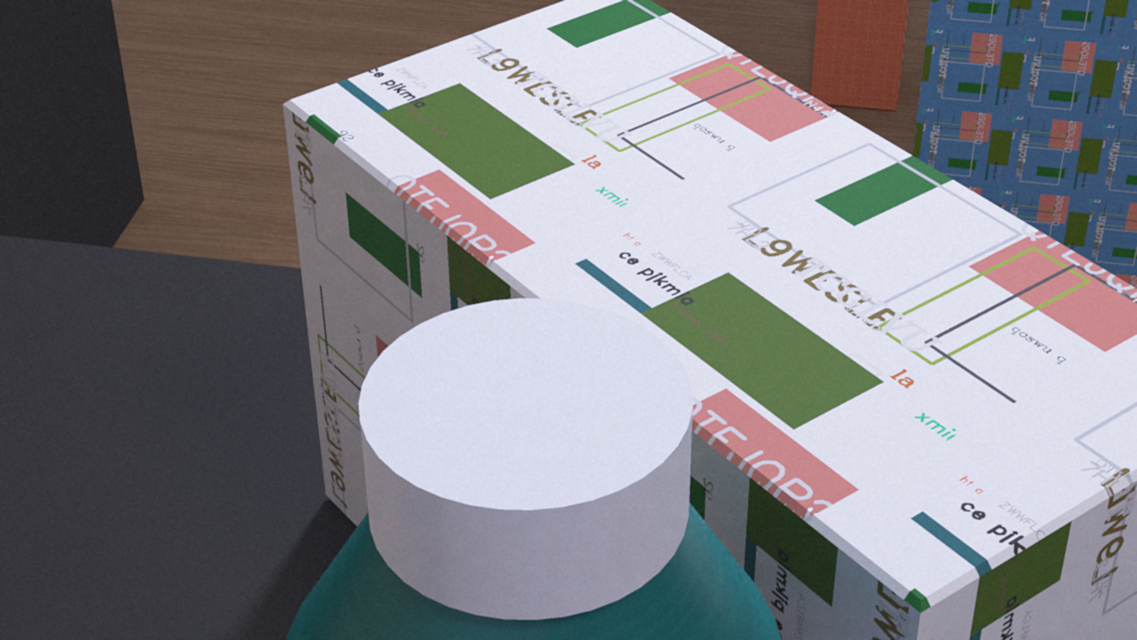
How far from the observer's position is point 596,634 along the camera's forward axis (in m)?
0.17

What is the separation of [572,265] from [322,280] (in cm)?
6.0

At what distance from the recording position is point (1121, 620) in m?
0.23

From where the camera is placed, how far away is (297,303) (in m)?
0.37

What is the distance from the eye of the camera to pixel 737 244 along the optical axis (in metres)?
0.25

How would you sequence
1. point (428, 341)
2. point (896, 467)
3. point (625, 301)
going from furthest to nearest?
1. point (625, 301)
2. point (896, 467)
3. point (428, 341)

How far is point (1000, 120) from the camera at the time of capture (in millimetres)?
1424

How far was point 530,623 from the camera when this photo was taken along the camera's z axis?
0.17 metres

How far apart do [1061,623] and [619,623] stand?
0.231 ft

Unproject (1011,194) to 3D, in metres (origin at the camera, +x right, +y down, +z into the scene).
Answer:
(0.328, -0.093, 1.458)

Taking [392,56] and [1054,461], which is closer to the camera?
[1054,461]

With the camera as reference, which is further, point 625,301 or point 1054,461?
point 625,301

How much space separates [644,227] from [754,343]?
0.091 feet

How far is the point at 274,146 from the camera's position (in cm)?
178.1

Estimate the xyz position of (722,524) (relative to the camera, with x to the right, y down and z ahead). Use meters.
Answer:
(0.018, 0.024, 0.227)

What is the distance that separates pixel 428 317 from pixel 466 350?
0.09m

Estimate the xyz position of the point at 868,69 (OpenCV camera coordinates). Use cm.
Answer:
(27.4, -22.8, 179.6)

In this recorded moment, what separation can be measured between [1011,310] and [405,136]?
88 millimetres

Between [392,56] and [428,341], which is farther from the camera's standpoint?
[392,56]

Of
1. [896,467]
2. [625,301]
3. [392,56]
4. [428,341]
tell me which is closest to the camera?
[428,341]

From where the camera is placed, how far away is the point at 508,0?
200.2 cm

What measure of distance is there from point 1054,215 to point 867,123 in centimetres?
36.8

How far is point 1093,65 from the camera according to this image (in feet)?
4.54
